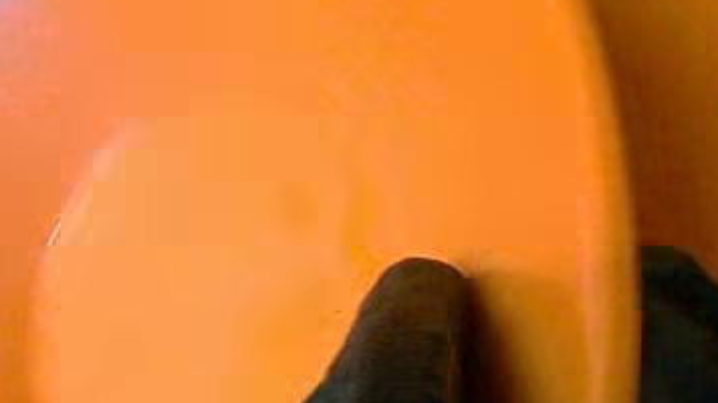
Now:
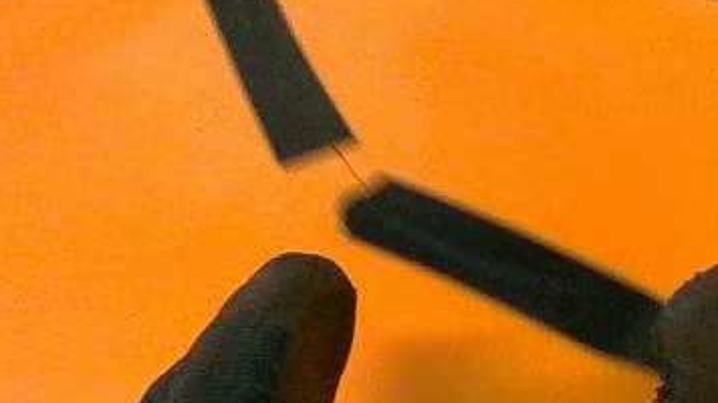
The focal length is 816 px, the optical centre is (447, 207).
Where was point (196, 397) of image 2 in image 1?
on the gripper
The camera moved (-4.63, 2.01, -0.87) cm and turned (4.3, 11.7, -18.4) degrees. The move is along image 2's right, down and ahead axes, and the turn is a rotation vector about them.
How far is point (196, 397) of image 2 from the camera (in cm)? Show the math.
Match in image 1: it moves with the camera, so can't triangulate
Depth by eye: about 7.1 cm
